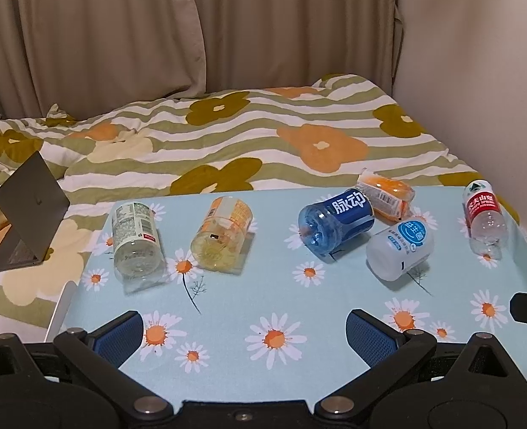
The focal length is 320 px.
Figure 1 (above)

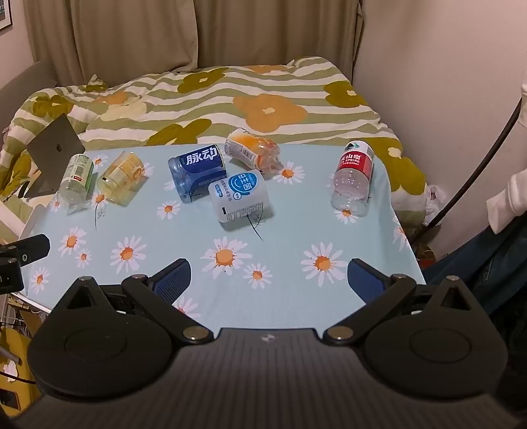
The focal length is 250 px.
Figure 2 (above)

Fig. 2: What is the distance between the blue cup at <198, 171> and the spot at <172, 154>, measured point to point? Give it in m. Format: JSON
{"answer_m": 0.144}
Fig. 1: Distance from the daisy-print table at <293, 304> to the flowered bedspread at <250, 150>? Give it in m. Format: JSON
{"answer_m": 0.627}
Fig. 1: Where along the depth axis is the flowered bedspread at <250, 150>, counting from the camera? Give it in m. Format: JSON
{"answer_m": 0.908}
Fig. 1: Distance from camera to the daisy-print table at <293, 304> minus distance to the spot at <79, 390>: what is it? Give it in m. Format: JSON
{"answer_m": 0.300}
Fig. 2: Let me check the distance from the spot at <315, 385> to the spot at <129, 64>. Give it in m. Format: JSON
{"answer_m": 1.770}
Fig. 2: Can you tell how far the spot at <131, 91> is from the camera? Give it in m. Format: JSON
{"answer_m": 1.074}
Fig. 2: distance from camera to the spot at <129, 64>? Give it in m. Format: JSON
{"answer_m": 1.229}
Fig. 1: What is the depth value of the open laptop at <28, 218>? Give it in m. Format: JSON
{"answer_m": 0.629}
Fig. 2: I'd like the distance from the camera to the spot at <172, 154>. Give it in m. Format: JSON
{"answer_m": 0.472}
